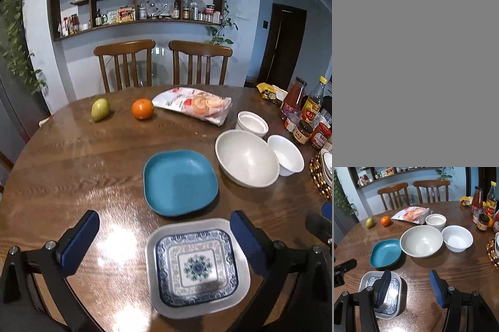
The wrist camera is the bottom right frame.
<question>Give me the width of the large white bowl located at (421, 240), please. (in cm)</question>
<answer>About 14.1 centimeters.</answer>
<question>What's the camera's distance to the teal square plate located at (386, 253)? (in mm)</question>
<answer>About 347 millimeters.</answer>
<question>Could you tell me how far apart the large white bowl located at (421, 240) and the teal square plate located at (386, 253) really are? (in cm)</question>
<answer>About 15.0 centimeters.</answer>
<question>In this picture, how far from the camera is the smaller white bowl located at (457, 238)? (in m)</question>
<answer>About 0.317 meters.</answer>
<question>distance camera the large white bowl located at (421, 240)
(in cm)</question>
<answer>About 33.7 centimeters.</answer>
